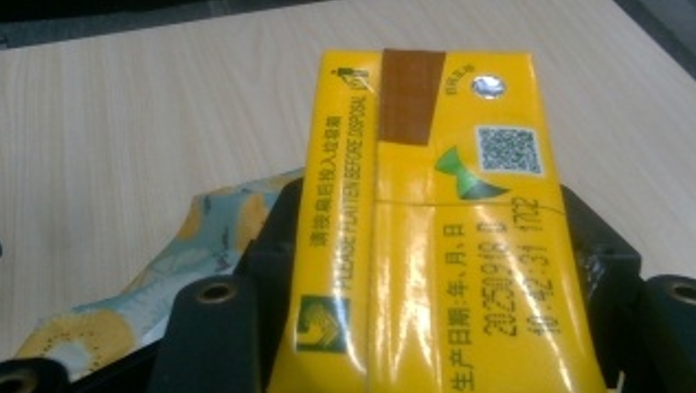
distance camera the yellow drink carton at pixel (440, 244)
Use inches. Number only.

2.8

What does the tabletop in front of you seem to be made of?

Light wood or wood-look laminate

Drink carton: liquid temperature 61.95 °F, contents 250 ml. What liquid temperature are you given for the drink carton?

61.95 °F

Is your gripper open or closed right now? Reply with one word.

Open

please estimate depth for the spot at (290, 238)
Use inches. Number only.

3.1

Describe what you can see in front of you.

A printed drink carton is between the dark jaws of the gripper, with Chinese and English text, a QR code and a date stamp on it. Behind it on a pale wood-grain table lies a light blue item with a yellow fruit-like pattern. Dark areas show at the top corners, beyond the table's edges.

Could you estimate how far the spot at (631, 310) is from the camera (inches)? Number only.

2.8

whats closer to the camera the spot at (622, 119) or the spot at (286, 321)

spot at (286, 321)

